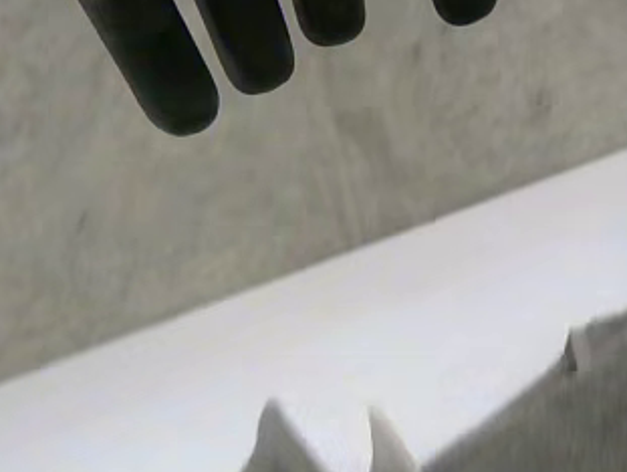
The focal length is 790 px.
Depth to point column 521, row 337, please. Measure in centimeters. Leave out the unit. 48.5
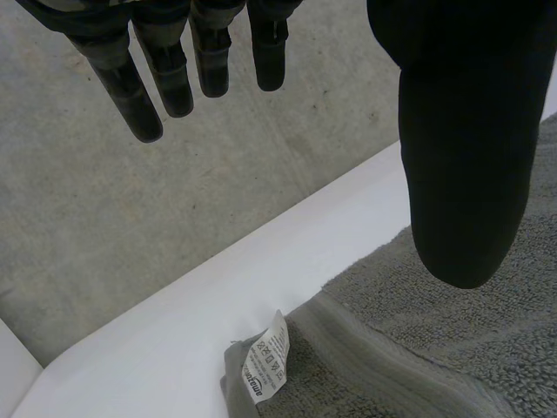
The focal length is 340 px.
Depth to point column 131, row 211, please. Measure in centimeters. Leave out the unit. 60.6
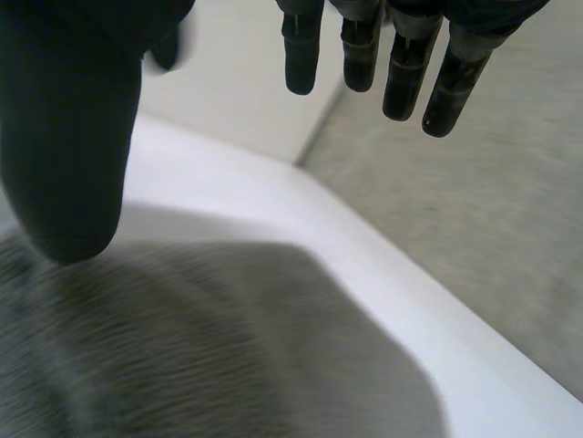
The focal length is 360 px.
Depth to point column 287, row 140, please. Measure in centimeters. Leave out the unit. 85.3
